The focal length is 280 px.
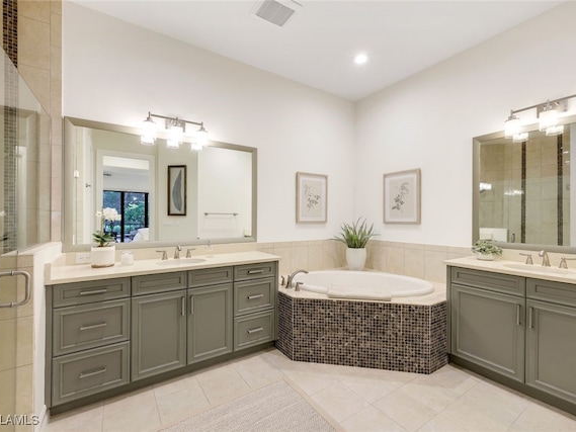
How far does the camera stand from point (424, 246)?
3.13 m

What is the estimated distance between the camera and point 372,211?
3775 mm

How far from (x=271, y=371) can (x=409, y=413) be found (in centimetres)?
106

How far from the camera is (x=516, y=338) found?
201cm

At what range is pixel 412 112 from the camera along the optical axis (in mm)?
3301

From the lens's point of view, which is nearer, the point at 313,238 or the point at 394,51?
the point at 394,51

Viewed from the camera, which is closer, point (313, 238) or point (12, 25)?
point (12, 25)

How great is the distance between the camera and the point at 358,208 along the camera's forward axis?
3972 mm

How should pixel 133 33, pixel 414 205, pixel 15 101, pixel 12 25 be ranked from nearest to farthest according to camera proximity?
1. pixel 15 101
2. pixel 12 25
3. pixel 133 33
4. pixel 414 205

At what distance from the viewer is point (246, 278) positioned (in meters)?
2.55

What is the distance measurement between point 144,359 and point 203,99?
2416 mm

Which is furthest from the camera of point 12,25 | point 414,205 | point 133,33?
point 414,205

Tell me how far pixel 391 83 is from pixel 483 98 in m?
1.15

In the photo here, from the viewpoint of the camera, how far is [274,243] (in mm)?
3302

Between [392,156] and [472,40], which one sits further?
[392,156]

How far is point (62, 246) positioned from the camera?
2.19 m

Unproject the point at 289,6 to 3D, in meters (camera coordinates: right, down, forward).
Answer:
(0.01, -1.70, 2.24)

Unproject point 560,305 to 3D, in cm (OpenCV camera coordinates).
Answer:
(182, 60, 182)

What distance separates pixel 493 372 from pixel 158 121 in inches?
141

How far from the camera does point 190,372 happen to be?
7.58ft

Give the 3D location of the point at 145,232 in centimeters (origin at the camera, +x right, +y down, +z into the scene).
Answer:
(-131, 15, 256)

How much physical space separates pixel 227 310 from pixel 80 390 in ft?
3.51

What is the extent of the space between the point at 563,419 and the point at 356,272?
6.55 feet
